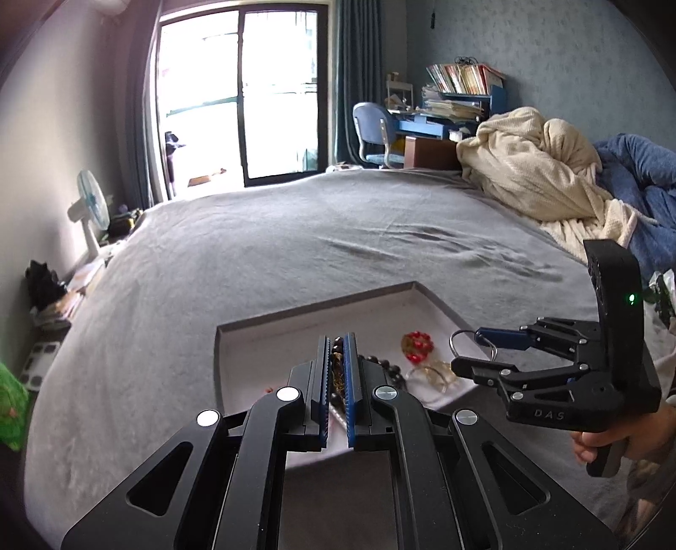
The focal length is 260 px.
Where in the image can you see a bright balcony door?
(241, 93)

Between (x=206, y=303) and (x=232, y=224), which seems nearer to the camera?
(x=206, y=303)

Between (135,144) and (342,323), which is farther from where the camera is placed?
(135,144)

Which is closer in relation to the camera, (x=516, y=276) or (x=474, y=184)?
(x=516, y=276)

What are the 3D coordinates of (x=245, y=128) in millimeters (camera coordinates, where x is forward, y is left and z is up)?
(2155, 923, 1496)

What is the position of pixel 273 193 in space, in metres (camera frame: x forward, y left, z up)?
(0.875, 0.231, 0.306)

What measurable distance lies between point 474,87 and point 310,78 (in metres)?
1.604

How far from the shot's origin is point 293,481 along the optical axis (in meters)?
0.173

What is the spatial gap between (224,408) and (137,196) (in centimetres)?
240.6

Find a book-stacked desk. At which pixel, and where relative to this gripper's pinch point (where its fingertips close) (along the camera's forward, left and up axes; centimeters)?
[448,114], offset (97.8, -59.5, 92.3)

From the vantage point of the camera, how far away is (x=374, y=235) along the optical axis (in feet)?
1.955

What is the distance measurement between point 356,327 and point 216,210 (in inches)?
25.22

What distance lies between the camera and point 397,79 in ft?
6.383

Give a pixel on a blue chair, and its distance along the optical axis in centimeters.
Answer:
[376, 131], 132.2 centimeters

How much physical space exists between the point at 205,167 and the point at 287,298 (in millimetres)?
2721

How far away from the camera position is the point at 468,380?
267 mm

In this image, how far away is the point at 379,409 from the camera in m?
0.074

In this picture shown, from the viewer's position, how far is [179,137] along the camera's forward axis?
214.0 centimetres

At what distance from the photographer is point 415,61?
70.46 inches

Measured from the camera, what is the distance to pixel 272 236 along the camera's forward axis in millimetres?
588
